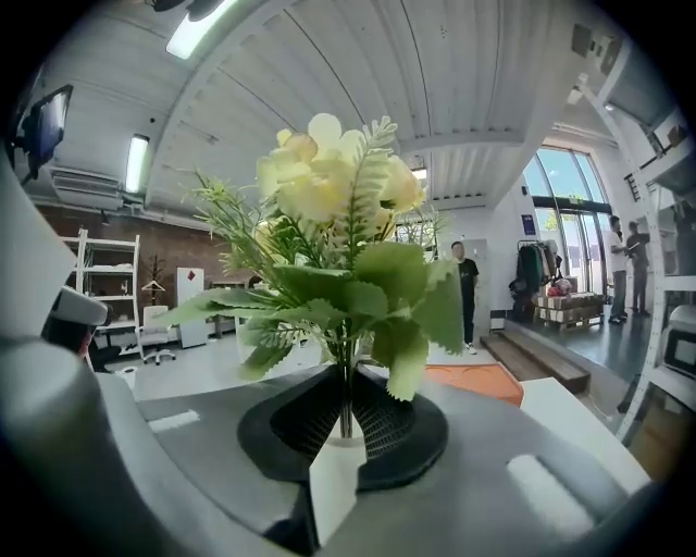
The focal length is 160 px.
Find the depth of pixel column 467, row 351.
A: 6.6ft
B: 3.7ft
A

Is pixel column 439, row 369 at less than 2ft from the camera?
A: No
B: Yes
B

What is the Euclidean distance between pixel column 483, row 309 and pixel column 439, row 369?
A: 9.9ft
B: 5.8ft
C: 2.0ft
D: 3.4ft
A

